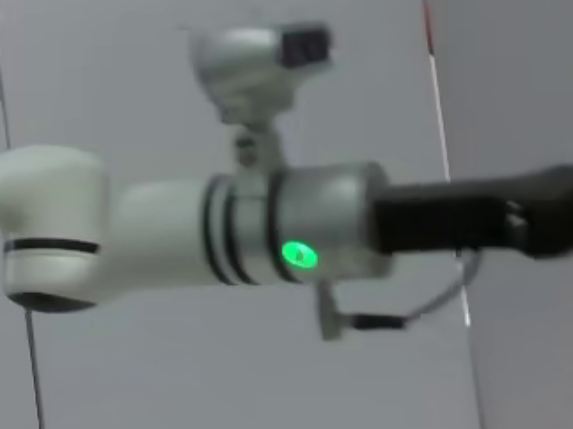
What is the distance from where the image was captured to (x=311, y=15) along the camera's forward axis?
0.941m

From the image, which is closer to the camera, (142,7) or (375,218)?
(375,218)

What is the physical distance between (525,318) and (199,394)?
0.286m

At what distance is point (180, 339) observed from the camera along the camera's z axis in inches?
36.28

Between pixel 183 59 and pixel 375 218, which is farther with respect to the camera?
pixel 183 59

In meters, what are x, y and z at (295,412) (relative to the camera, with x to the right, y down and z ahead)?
(0.007, 0.175, 0.960)

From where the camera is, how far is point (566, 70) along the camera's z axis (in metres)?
0.838

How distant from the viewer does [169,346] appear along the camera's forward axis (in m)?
0.918

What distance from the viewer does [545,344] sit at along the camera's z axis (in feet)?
3.031

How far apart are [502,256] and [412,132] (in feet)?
0.446

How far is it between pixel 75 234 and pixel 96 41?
329mm

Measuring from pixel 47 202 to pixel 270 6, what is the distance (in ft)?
1.314

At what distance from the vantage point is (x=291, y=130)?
0.942 meters

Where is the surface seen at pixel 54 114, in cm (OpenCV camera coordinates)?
(-19.0, -8.2, 86.7)

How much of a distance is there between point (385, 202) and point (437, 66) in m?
0.480

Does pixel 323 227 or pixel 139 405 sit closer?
pixel 323 227

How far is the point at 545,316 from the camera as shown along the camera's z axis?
0.917 m

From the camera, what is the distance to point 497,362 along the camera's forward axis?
99.0 cm

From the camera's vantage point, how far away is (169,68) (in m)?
0.898

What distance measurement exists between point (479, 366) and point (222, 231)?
20.52 inches

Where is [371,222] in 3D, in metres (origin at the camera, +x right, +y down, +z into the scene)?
(0.042, 0.004, 0.533)
